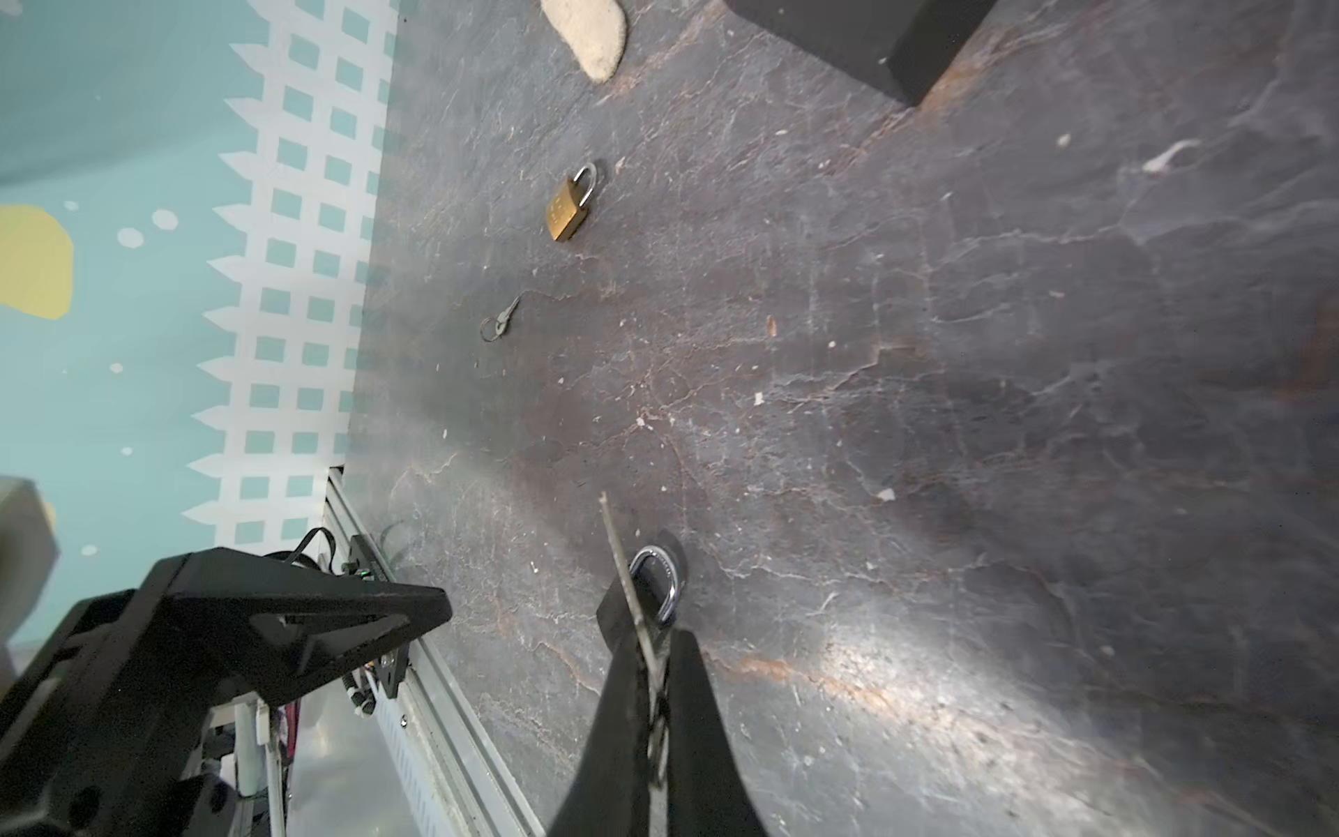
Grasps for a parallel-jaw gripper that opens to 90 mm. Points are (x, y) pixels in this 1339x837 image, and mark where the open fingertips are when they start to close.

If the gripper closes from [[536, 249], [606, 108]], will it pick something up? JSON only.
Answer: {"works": false, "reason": "slips"}

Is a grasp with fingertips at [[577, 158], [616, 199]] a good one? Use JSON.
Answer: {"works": false, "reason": "slips"}

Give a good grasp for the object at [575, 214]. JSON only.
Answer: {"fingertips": [[570, 171], [586, 242]]}

